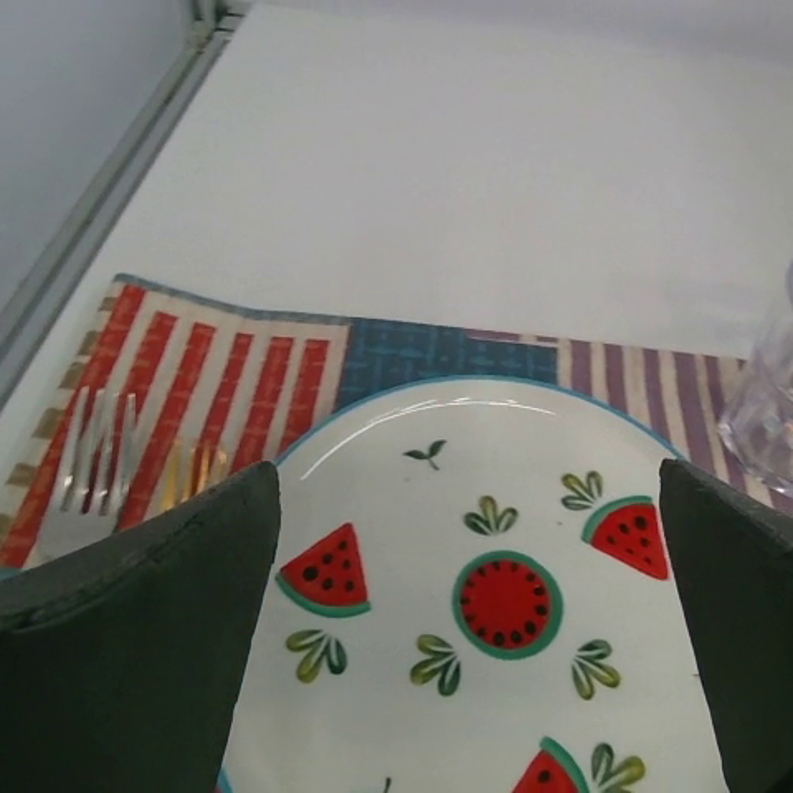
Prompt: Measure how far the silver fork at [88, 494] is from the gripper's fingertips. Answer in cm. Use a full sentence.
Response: The distance separating the silver fork at [88, 494] from the fingertips is 18.4 cm.

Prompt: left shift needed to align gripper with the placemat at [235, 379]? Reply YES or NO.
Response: YES

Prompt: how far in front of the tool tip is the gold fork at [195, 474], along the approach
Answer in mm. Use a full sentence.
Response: Along the tool axis, the gold fork at [195, 474] sits beyond the tool tip by 66 mm.

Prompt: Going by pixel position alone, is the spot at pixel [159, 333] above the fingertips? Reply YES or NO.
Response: YES.

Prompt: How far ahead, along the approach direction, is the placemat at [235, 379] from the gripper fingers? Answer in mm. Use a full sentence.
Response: Along the gripper's pointing direction, the placemat at [235, 379] lies ahead of the fingertips by 118 mm.

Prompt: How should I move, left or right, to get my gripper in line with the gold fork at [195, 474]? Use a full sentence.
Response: In the photo, the gold fork at [195, 474] is found to the left of the gripper.

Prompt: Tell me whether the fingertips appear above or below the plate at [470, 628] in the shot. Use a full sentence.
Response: The fingertips appear above the plate at [470, 628] in the shot.

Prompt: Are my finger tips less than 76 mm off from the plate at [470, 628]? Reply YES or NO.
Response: NO

